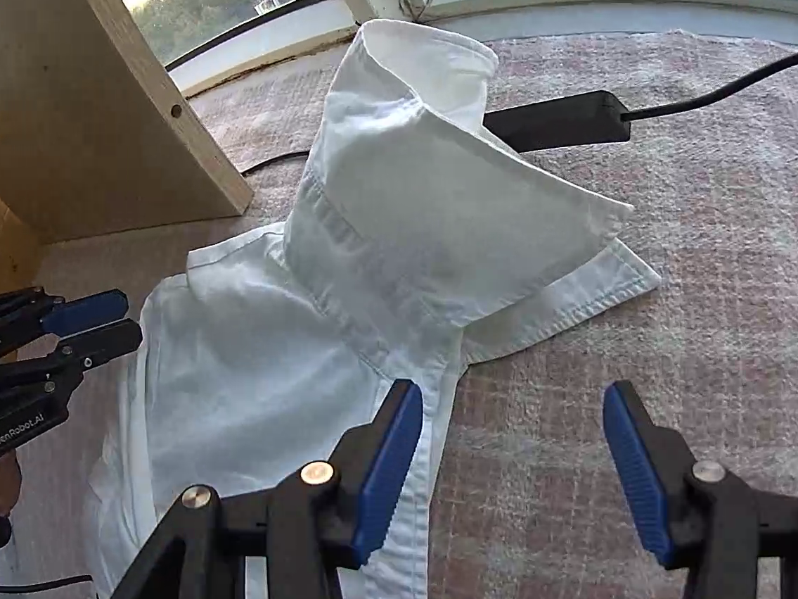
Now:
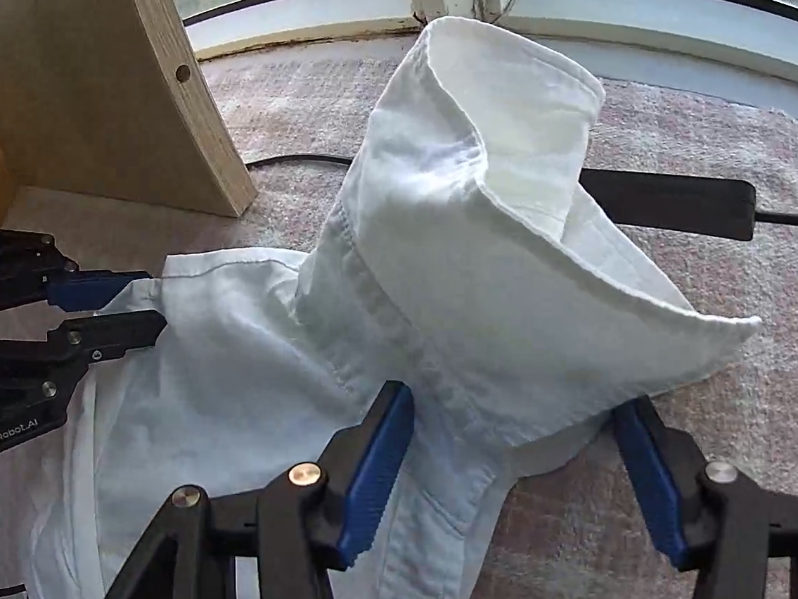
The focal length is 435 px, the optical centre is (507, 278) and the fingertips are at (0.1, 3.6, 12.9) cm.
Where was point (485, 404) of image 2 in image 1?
[434, 298]
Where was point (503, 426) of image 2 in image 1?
[450, 312]
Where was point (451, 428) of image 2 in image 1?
[409, 328]
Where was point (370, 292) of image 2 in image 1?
[338, 226]
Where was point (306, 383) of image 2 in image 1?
[300, 318]
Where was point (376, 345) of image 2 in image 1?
[343, 268]
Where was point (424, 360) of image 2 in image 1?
[383, 272]
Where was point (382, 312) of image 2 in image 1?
[348, 240]
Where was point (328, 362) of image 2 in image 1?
[311, 295]
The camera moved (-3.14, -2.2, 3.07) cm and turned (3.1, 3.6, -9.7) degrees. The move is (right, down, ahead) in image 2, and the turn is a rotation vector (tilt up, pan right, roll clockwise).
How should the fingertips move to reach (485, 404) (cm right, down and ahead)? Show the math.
Same point in image 1: (434, 298)
Lens distortion: small
With the camera's turn undone = (434, 298) rotated by (-3.1, -3.6, 9.7) degrees = (401, 307)
Disparity in y = 307 - 404 = -97 px
Pixels from centre = 307 - 278 = 29 px
Depth = (focal length * move down - pixels from centre * move ahead) / disparity = (435 * (-2.2) - 29 * 3.07) / (-97) = (-957 - 89.03) / (-97) = -1046.03 / (-97) = 10.8 cm
Right of the camera = (x - centre x) * depth / focal length = (485 - 507) * 10.8 / 435 = -0.5 cm
Down from the camera = (y - centre y) * depth / focal length = (404 - 278) * 10.8 / 435 = 3.1 cm
From the fingertips = (right, down, depth) - fingertips = (-0.5, 3.1, 10.8) - (0.1, 3.6, 12.9) = (-0.6, -0.5, -2.1) cm
Between the fingers? yes
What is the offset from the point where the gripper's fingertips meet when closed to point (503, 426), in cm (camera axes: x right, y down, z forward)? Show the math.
Same point in image 1: (450, 312)
Lens distortion: small
With the camera's turn undone = (450, 312) rotated by (-3.1, -3.6, 9.7) degrees = (415, 324)
Disparity in y = 324 - 426 = -102 px
Pixels from centre = 324 - 278 = 46 px
Depth = (focal length * move down - pixels from centre * move ahead) / disparity = (435 * (-2.2) - 46 * 3.07) / (-102) = (-957 - 141.22) / (-102) = -1098.22 / (-102) = 10.8 cm
Right of the camera = (x - centre x) * depth / focal length = (503 - 507) * 10.8 / 435 = -0.1 cm
Down from the camera = (y - centre y) * depth / focal length = (426 - 278) * 10.8 / 435 = 3.7 cm
From the fingertips = (right, down, depth) - fingertips = (-0.1, 3.7, 10.8) - (0.1, 3.6, 12.9) = (-0.2, 0.1, -2.1) cm
Between the fingers? yes
